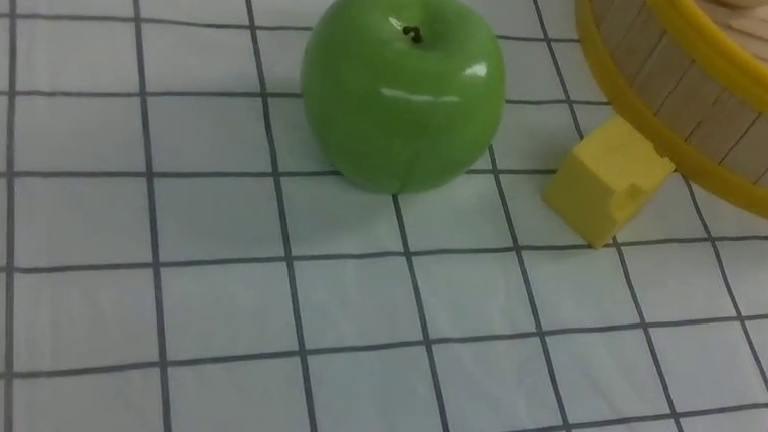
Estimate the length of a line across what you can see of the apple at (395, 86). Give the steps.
Real span ≈ 7.6 cm
Edge pixels: (302, 86), (505, 86)
Span in the image = 505 − 302 = 203 px
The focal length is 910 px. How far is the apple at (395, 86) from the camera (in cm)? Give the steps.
Depth = focal length × real span / span in the image = 910 × 7.6 / 203 = 34.1 cm
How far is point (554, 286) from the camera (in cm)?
37.3
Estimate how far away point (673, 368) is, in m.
0.368
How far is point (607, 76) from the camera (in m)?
0.432
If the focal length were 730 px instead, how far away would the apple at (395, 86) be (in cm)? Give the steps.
Depth = focal length × real span / span in the image = 730 × 7.6 / 203 = 27.3 cm
